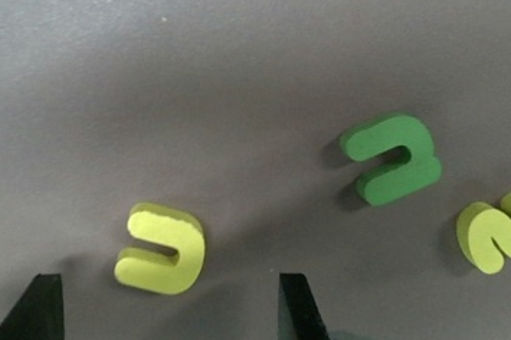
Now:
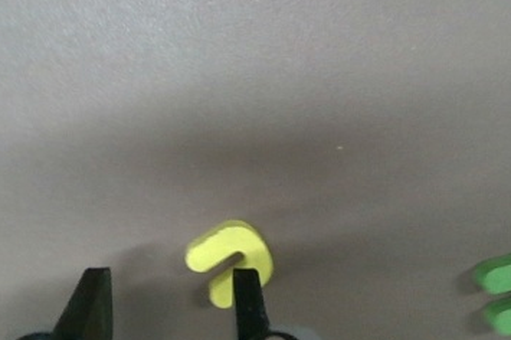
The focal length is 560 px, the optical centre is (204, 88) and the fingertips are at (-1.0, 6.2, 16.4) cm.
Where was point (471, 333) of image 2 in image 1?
[346, 211]
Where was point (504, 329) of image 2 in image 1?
[377, 198]
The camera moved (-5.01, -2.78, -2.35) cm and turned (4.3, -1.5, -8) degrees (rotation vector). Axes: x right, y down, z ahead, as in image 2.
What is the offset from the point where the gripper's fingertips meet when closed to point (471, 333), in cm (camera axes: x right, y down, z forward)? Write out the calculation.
Match in image 1: (346, 211)
Lens distortion: small
With the camera's turn undone = (346, 211) rotated by (-4.3, 1.5, 8) degrees = (343, 277)
Shift in x = 343 - 471 = -128 px
Pixels from centre = 343 - 204 = 139 px
Depth = (focal length × move right - pixels from centre × move ahead) / shift = (560 × (-5.01) - 139 × (-2.35)) / (-128) = (-2805.6 - (-326.65)) / (-128) = -2478.95 / (-128) = 19.4 cm
Right of the camera ≈ 9.4 cm
Down from the camera ≈ 8.6 cm
From the fingertips = (right, down, depth) - fingertips = (9.4, 8.6, 19.4) - (-1.0, 6.2, 16.4) = (10.4, 2.4, 3.0) cm
Between the fingers? no
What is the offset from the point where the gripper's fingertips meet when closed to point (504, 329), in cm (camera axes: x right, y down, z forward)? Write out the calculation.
Match in image 1: (377, 198)
Lens distortion: small
With the camera's turn undone = (377, 198) rotated by (-4.3, 1.5, 8) degrees = (376, 268)
Shift in x = 376 - 504 = -128 px
Pixels from centre = 376 - 204 = 172 px
Depth = (focal length × move right - pixels from centre × move ahead) / shift = (560 × (-5.01) - 172 × (-2.35)) / (-128) = (-2805.6 - (-404.2)) / (-128) = -2401.4 / (-128) = 18.8 cm
Right of the camera ≈ 10.2 cm
Down from the camera ≈ 8.2 cm
From the fingertips = (right, down, depth) - fingertips = (10.2, 8.2, 18.8) - (-1.0, 6.2, 16.4) = (11.2, 2.0, 2.4) cm
Between the fingers? no
